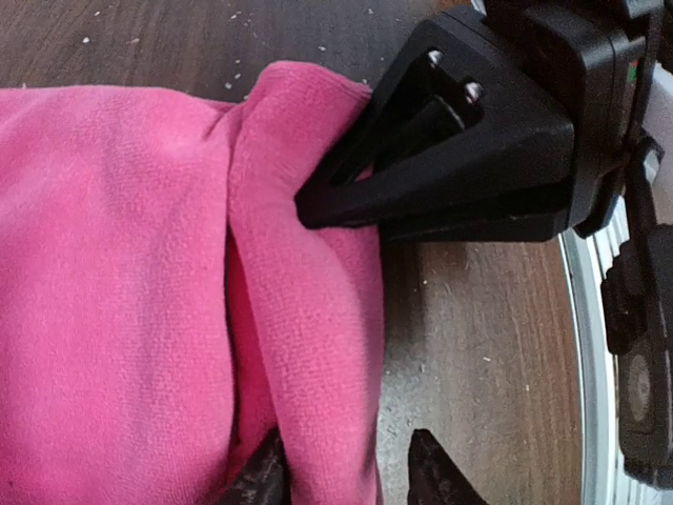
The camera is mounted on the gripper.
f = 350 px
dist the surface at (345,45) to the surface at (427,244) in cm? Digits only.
11.7
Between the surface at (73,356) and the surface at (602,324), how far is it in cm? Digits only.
28.1
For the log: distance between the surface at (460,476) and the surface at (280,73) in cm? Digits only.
12.0
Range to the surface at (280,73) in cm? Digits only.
9.8
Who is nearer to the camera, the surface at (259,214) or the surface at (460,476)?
surface at (460,476)
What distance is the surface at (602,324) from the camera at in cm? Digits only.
19.9
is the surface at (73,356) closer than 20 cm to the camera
yes
